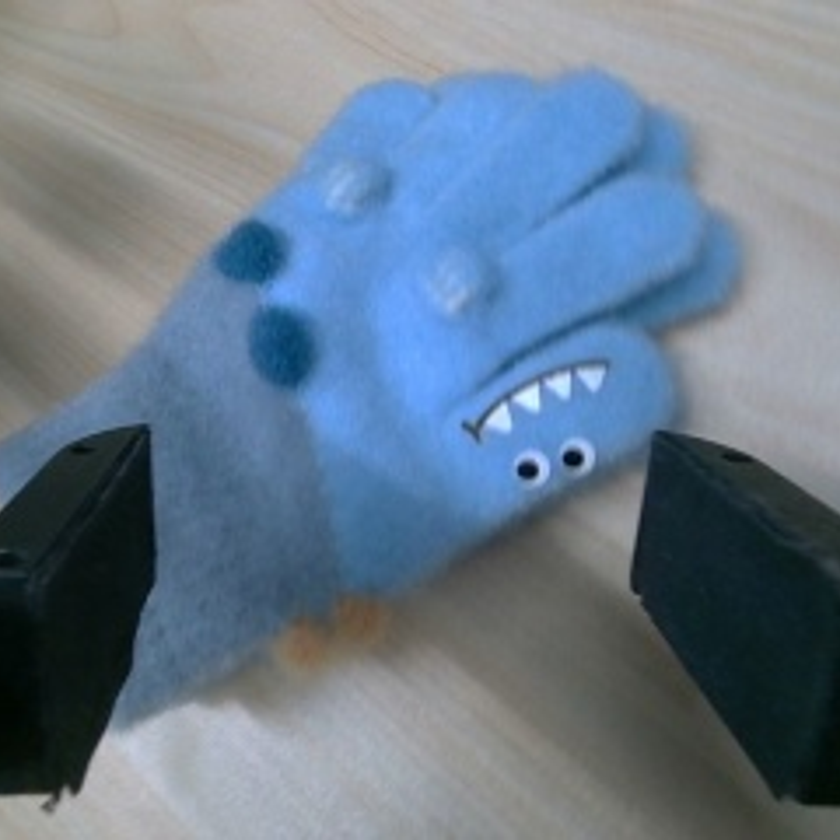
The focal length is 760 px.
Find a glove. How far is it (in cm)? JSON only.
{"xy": [421, 351], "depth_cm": 13.2}
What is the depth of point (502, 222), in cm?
13.7
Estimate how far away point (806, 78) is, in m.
0.14
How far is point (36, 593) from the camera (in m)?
0.07
